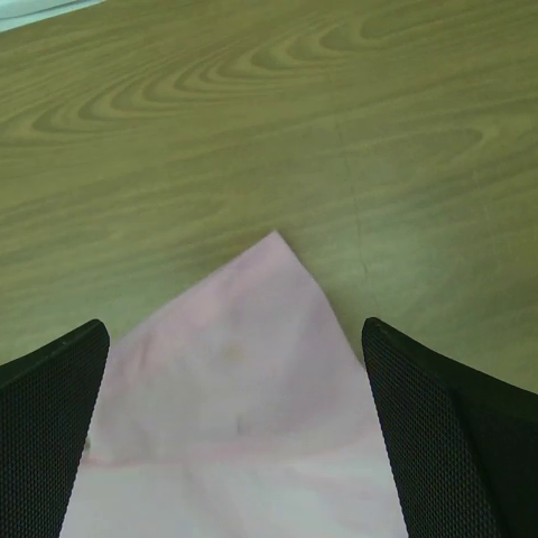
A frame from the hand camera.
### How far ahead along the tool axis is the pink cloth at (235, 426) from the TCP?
The pink cloth at (235, 426): 0.6 in.

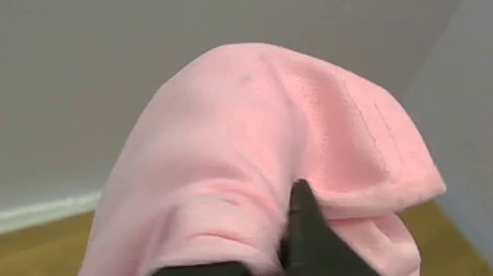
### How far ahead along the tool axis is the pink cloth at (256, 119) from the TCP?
The pink cloth at (256, 119): 0.5 in.

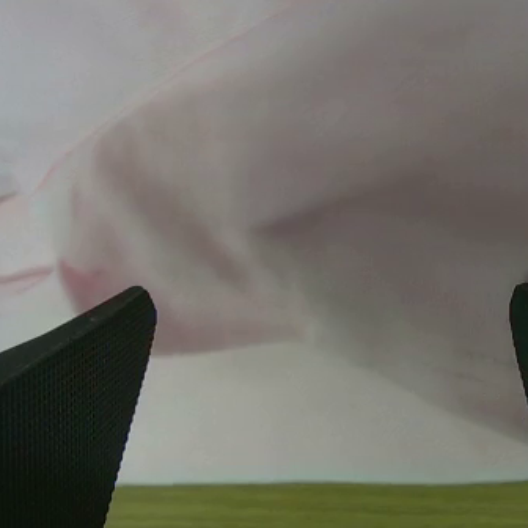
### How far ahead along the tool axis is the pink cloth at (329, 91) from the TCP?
The pink cloth at (329, 91): 1.5 in.

